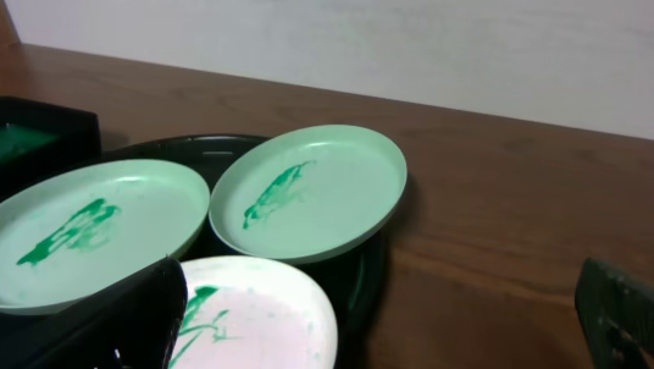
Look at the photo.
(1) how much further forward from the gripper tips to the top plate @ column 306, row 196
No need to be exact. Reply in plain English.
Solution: Around 10 inches to go.
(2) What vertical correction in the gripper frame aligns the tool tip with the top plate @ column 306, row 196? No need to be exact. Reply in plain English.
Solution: The gripper should go 5 inches down.
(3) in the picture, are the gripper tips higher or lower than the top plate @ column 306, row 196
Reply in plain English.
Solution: The gripper tips are lower in the picture.
